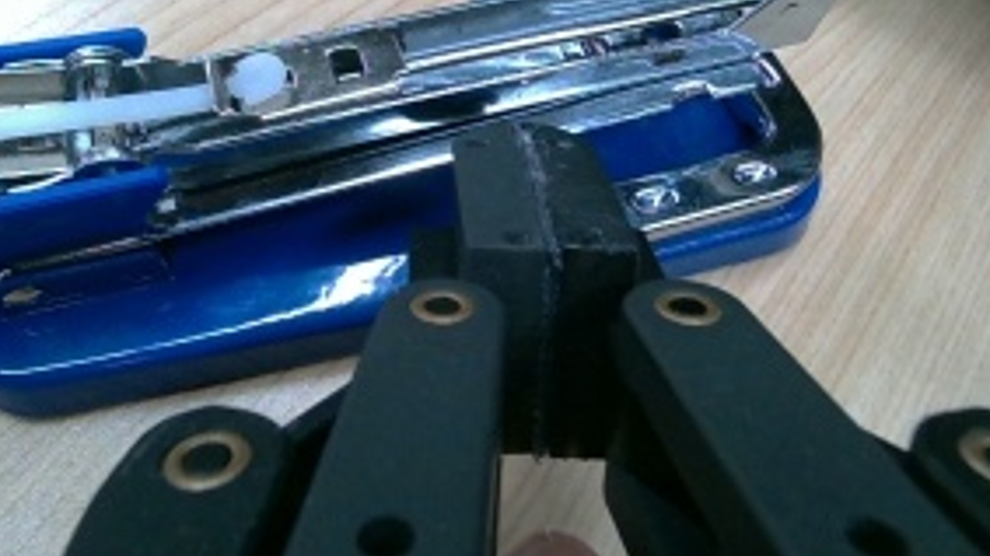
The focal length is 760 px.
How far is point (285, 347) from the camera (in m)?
0.105
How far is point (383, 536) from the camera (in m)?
0.049
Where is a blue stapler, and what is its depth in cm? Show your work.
Pixel: (169, 208)
Endpoints: (257, 52), (306, 359)
Span in pixels = √((306 - 257)² + (359 - 52)²) = 311 px
Real span ≈ 4.3 cm
Depth = focal length × real span / span in pixels = 760 × 4.3 / 311 = 10.5 cm
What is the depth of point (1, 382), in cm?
9.6
